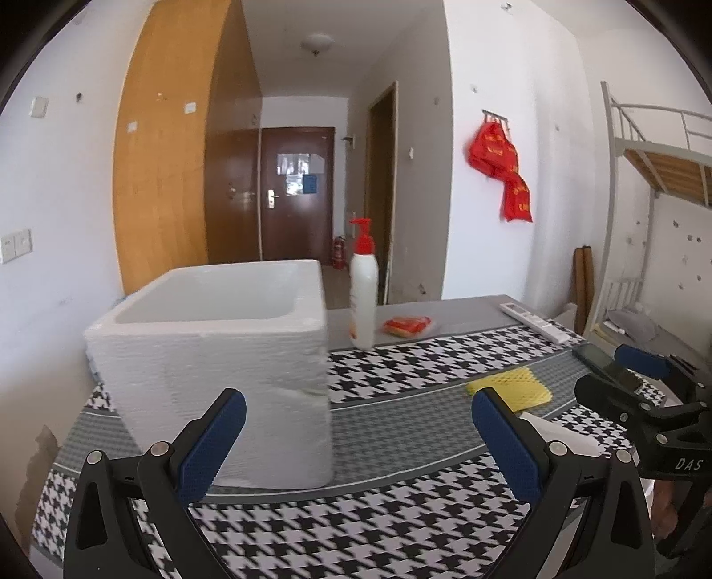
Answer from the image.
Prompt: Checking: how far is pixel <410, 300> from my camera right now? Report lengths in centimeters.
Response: 194.8 centimeters

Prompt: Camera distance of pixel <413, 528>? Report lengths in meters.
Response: 0.167 meters

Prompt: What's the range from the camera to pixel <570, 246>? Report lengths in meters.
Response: 1.684 meters

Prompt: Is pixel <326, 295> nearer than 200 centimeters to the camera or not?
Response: no

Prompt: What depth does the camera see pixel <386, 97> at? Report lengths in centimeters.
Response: 188.6 centimeters

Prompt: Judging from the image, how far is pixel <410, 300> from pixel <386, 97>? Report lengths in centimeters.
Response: 182.7 centimeters

